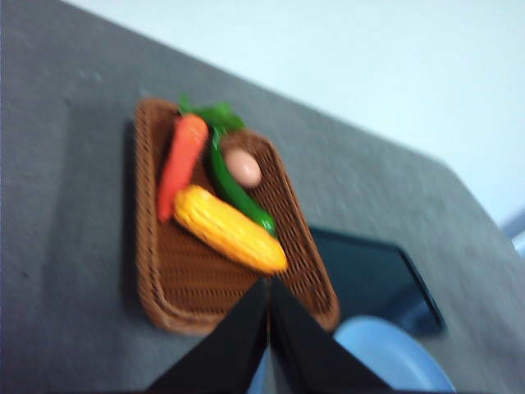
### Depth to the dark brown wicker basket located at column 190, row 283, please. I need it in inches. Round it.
14 inches

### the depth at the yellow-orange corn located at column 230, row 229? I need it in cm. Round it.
38 centimetres

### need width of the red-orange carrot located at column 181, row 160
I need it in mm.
31 millimetres

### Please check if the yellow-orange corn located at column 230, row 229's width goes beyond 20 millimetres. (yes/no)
yes

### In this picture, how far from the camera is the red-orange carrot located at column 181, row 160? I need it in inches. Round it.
16 inches

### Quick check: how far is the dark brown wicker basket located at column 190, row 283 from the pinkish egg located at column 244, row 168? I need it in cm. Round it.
18 centimetres

